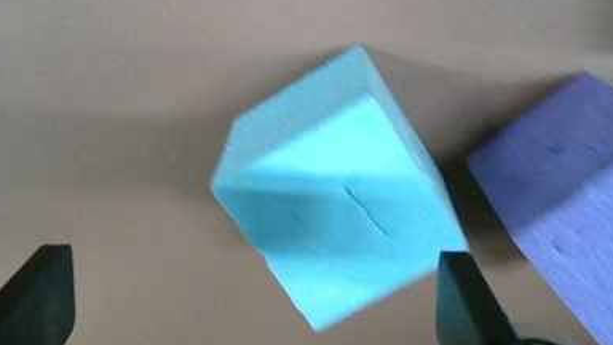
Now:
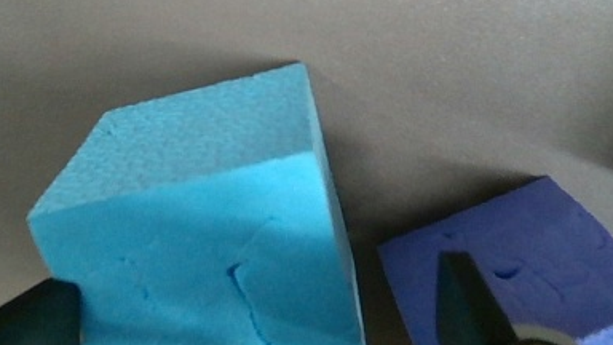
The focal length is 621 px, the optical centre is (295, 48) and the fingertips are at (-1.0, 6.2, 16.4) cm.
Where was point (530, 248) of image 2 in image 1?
[574, 126]
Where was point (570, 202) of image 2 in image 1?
[600, 84]
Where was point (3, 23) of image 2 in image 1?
[156, 79]
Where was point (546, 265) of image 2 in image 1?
[586, 135]
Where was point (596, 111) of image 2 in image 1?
[604, 13]
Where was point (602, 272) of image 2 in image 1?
out of view
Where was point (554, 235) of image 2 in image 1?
[591, 112]
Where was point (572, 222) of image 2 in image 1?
[603, 99]
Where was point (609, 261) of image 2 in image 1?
out of view
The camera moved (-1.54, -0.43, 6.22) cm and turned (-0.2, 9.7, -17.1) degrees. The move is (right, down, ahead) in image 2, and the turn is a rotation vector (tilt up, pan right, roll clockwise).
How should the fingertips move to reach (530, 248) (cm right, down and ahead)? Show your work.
Match in image 1: (574, 126)
Lens distortion: small
Corrected for the turn = (574, 126) rotated by (0.2, -9.7, 17.1) degrees = (425, 179)
Disparity in x = 425 - 530 = -105 px
Pixels from centre = 425 - 295 = 130 px
Depth = (focal length · move right - pixels from centre · move ahead) / disparity = (621 · (-1.54) - 130 · 6.22) / (-105) = (-956.34 - 808.6) / (-105) = -1764.94 / (-105) = 16.8 cm
Right of the camera = (x - centre x) · depth / focal length = (530 - 295) · 16.8 / 621 = 6.4 cm
Down from the camera = (y - centre y) · depth / focal length = (248 - 48) · 16.8 / 621 = 5.4 cm
From the fingertips = (right, down, depth) - fingertips = (6.4, 5.4, 16.8) - (-1.0, 6.2, 16.4) = (7.4, -0.8, 0.4) cm
Between the fingers? no
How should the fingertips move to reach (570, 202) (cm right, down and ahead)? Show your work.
Match in image 1: (600, 84)
Lens distortion: small
Corrected for the turn = (600, 84) rotated by (0.2, -9.7, 17.1) degrees = (458, 147)
Disparity in x = 458 - 570 = -112 px
Pixels from centre = 458 - 295 = 163 px
Depth = (focal length · move right - pixels from centre · move ahead) / disparity = (621 · (-1.54) - 163 · 6.22) / (-112) = (-956.34 - 1013.86) / (-112) = -1970.2 / (-112) = 17.6 cm
Right of the camera = (x - centre x) · depth / focal length = (570 - 295) · 17.6 / 621 = 7.8 cm
Down from the camera = (y - centre y) · depth / focal length = (202 - 48) · 17.6 / 621 = 4.4 cm
From the fingertips = (right, down, depth) - fingertips = (7.8, 4.4, 17.6) - (-1.0, 6.2, 16.4) = (8.8, -1.8, 1.2) cm
Between the fingers? no
